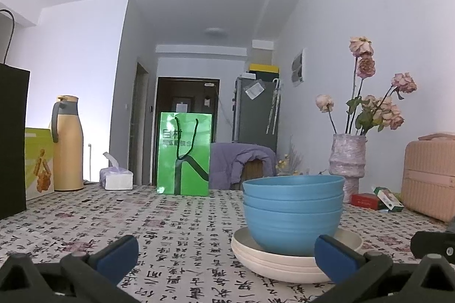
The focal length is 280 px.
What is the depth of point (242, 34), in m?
4.267
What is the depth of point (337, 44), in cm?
180.6
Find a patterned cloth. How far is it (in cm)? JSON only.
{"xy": [187, 269], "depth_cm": 38.6}
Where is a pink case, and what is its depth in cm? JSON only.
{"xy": [447, 168], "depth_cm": 62.7}
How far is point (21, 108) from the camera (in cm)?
51.6
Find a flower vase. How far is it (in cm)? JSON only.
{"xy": [348, 154], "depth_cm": 94.0}
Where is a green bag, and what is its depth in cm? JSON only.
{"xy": [185, 134], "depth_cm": 94.7}
